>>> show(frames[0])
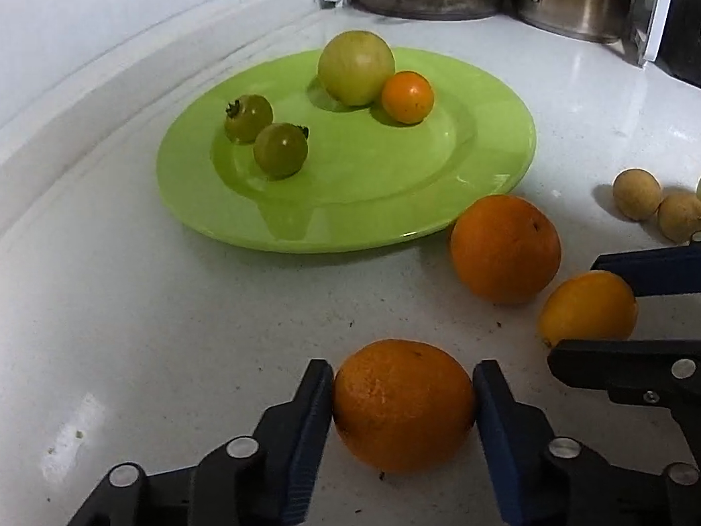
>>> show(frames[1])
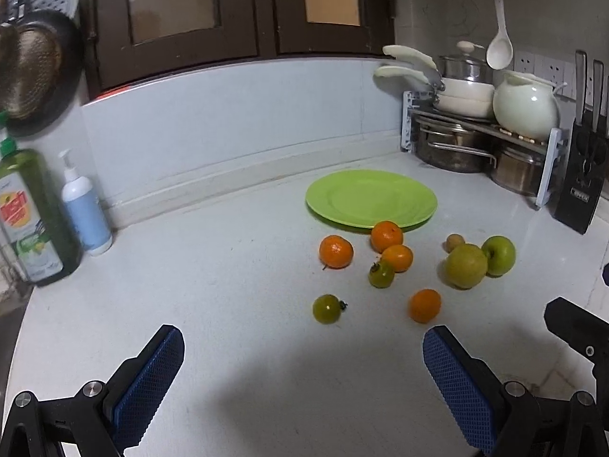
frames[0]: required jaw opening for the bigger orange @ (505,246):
0.040m.
